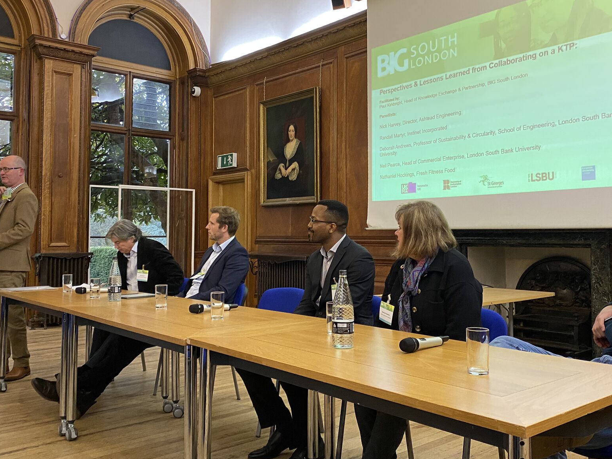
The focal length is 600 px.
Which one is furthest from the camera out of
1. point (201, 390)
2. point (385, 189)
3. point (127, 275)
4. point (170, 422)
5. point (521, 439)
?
point (385, 189)

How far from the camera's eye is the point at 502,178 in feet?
15.6

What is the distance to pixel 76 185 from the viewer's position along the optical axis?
313 inches

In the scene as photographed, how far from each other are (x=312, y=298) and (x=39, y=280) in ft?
17.9

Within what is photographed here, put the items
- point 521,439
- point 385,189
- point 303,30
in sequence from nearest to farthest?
point 521,439, point 385,189, point 303,30

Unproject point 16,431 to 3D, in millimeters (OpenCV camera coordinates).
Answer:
(-1620, 1132, 3494)

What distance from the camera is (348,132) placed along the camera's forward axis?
6.81 meters

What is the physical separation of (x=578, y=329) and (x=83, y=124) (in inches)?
255

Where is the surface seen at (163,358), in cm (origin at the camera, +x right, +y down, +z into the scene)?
(-97, 88, 420)

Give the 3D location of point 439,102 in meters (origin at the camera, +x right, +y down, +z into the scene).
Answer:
(1.20, -1.14, 5.26)

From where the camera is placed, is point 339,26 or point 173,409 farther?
point 339,26

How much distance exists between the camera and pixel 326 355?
197 cm

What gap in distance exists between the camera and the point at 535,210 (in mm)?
4562

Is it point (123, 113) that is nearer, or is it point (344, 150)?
point (344, 150)

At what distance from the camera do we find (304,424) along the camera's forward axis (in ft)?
9.50

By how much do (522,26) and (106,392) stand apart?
13.8 feet

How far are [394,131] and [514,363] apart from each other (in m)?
4.16

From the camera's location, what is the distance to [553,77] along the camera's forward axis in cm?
444

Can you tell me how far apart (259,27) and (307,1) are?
1.05 m

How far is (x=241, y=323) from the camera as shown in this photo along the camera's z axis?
2.76 m

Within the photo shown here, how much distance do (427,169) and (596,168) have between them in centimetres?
156

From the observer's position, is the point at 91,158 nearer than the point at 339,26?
No

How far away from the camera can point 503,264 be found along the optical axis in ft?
18.7
